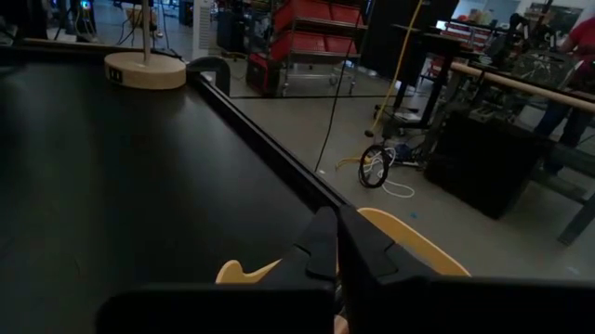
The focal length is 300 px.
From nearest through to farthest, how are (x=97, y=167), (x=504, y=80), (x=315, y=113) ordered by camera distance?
(x=97, y=167)
(x=504, y=80)
(x=315, y=113)

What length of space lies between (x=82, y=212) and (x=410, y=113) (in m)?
3.409

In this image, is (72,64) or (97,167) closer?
(97,167)

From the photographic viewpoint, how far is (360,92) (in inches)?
162.07

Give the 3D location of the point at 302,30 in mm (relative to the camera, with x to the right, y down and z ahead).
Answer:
(24, -1487, 3214)

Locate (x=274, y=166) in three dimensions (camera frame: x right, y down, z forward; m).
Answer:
(-0.033, -0.003, 0.390)

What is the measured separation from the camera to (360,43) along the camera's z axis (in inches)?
148.86

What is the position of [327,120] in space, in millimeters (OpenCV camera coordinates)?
(273, -487, 3010)

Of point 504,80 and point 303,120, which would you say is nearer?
point 504,80

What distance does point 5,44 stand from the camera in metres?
0.532

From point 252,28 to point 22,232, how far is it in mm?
4218

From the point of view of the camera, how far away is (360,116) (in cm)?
331.1

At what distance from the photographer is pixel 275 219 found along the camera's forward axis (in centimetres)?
30.3

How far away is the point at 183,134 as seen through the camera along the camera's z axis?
0.416m

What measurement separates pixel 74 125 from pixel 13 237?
0.200 metres

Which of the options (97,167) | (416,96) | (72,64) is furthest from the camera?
(416,96)

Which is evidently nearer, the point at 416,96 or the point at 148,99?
the point at 148,99

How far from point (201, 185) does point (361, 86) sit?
4.275 meters

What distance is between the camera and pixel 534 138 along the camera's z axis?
1.785m

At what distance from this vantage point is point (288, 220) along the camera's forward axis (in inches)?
12.08

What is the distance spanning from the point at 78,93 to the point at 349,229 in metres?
0.537

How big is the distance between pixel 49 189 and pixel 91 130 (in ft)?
0.424

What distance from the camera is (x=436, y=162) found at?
221.2cm
